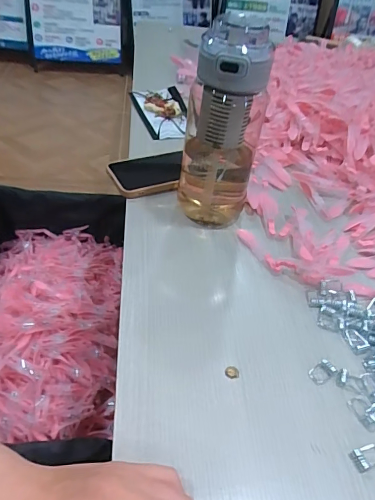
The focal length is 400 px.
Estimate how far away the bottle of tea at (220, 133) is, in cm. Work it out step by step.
Edges: (248, 16), (202, 224)
Real size ≈ 23.5 cm
Size in pixels = √((248 − 202)² + (224 − 16)²) = 213 px
Distance from the camera = focal length × real size / size in pixels = 400 × 23.5 / 213 = 44.1 cm
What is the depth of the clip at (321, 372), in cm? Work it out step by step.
Edges: (313, 381), (333, 365)
Real size ≈ 2.2 cm
Size in pixels = √((333 − 313)² + (381 − 365)²) = 26 px
Distance from the camera = focal length × real size / size in pixels = 400 × 2.2 / 26 = 33.8 cm
